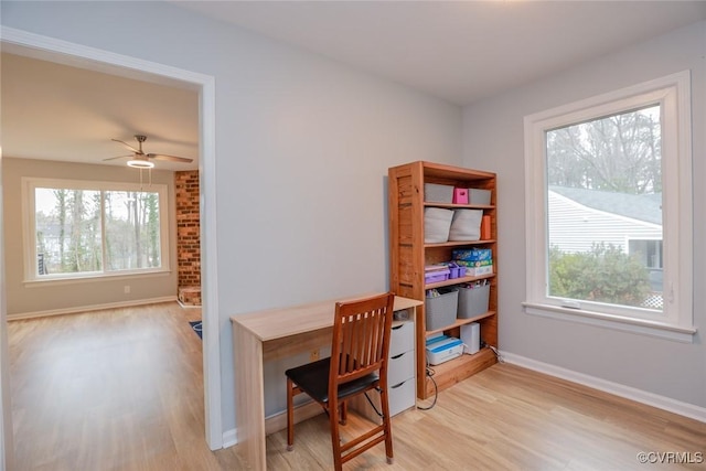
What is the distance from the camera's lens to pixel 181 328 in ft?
14.1

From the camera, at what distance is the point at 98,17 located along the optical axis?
1.60m

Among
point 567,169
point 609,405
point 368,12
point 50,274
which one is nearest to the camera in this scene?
point 368,12

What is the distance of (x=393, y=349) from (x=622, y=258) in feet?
6.15

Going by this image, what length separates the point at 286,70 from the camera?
7.21 feet

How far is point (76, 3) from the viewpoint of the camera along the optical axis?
61.2 inches

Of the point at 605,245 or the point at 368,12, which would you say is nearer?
the point at 368,12

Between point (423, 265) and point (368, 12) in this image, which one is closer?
point (368, 12)

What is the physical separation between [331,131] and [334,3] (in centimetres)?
80

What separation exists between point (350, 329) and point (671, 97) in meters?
2.60

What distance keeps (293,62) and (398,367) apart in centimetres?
221

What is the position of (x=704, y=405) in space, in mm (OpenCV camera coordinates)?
(2232, 1079, 2051)

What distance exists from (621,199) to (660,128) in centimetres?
52

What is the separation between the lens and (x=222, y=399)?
6.36ft

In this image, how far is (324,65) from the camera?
238 cm

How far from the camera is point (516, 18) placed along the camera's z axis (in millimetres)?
1971

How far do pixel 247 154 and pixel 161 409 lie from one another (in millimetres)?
1933

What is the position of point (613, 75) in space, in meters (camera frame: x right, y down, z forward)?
(1.93, -1.18, 2.38)

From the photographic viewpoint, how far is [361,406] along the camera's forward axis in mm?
2252

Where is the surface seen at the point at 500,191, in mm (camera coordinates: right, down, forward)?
(1408, -422, 3086)

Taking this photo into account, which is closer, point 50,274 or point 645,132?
point 645,132

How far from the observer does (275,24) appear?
200cm

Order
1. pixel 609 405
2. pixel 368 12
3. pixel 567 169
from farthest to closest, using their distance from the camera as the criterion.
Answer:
pixel 567 169 > pixel 609 405 > pixel 368 12
